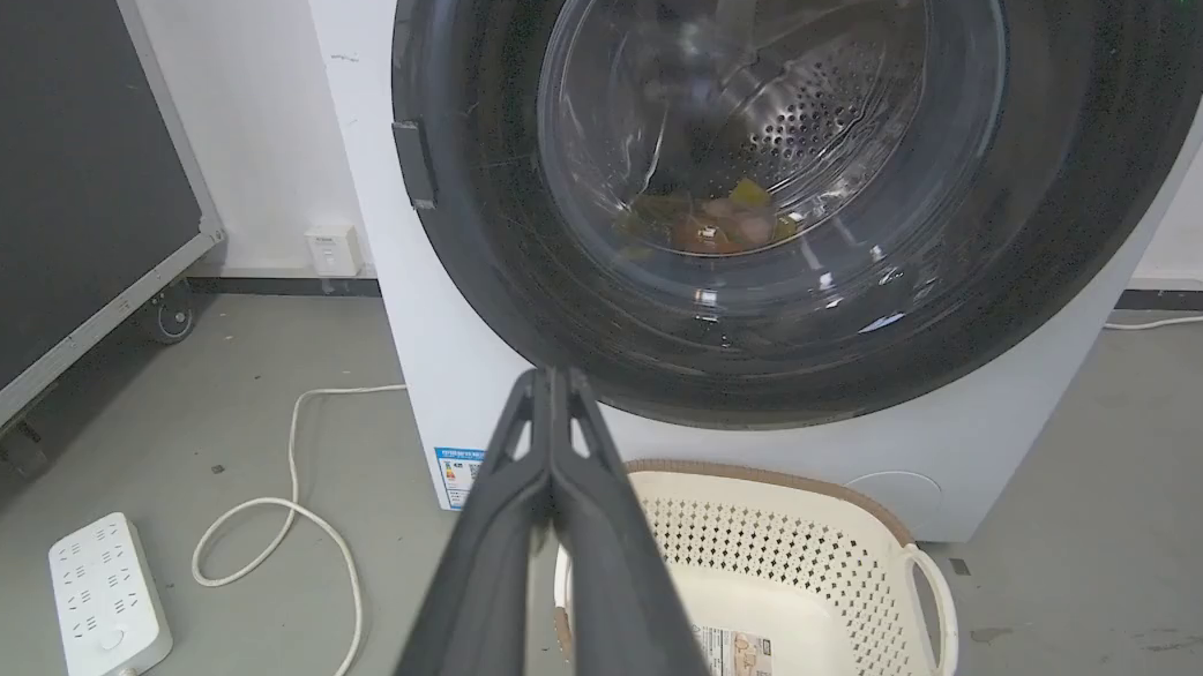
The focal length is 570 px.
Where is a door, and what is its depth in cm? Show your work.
Position in the image: (1093, 180)
Endpoints: (406, 189), (1159, 189)
Size in pixels = 1159 - 406 = 753 px
Actual size ≈ 49.5 cm
Distance = focal length * actual size / size in pixels = 570 * 49.5 / 753 = 37.5 cm
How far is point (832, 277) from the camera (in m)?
0.467
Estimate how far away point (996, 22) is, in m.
0.339
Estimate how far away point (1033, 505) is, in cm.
69.4
